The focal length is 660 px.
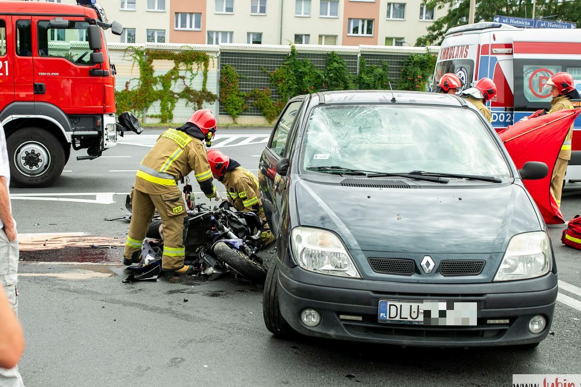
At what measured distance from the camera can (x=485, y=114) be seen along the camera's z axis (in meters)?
8.16

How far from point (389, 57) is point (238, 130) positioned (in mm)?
7193

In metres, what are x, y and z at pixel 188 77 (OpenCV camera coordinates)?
(-3.96, -4.51, 25.71)

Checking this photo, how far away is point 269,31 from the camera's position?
1868 inches

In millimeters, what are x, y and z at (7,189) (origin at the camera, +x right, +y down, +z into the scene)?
(-1380, -20, 3224)

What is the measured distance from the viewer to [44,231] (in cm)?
749

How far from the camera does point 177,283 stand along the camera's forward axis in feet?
18.4

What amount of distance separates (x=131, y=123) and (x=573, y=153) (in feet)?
24.2

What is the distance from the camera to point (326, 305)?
3.55m

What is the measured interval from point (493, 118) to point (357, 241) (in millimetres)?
7137

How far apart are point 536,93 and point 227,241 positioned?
6.18 metres

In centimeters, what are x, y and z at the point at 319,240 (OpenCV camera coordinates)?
(16, 27, 371)

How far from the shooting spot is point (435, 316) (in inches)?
136

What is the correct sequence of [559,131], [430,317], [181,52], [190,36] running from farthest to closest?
[190,36] > [181,52] > [559,131] > [430,317]

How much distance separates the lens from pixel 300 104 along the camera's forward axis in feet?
19.3

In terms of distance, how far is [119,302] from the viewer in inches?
199

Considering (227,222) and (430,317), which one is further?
(227,222)

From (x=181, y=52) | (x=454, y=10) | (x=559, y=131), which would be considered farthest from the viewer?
(x=454, y=10)

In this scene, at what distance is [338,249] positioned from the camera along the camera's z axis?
11.9 feet

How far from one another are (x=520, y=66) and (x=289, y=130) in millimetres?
5647

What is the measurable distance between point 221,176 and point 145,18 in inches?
1690

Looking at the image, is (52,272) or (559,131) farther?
(559,131)

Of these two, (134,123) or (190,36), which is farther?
(190,36)
